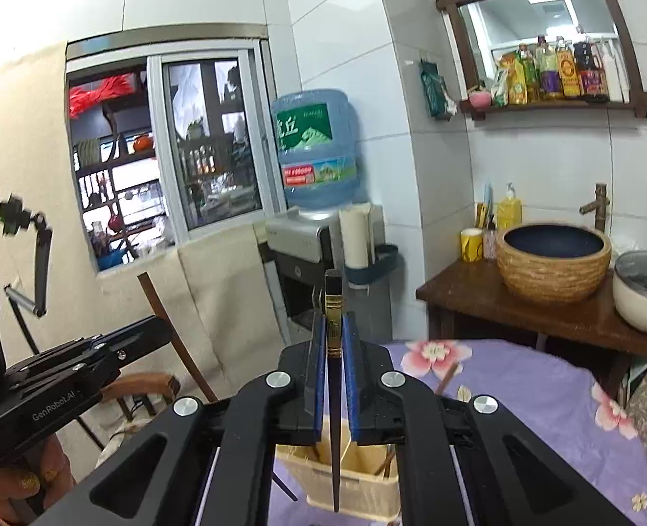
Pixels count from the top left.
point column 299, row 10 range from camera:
36 inches
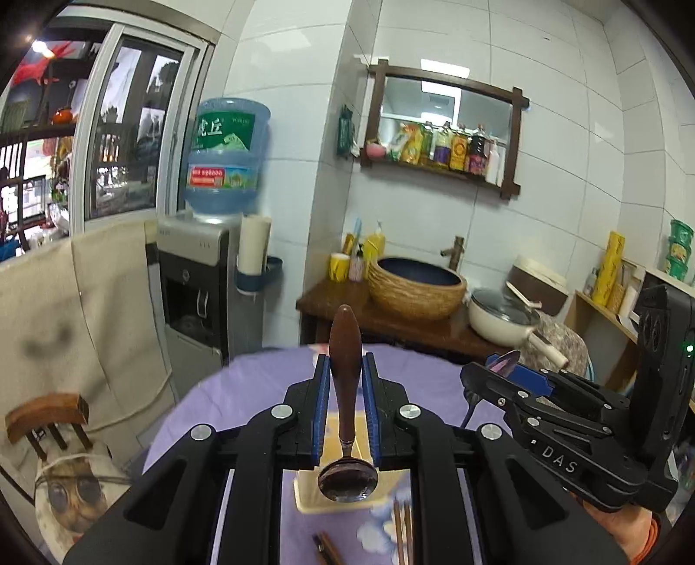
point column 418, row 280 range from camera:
44 inches
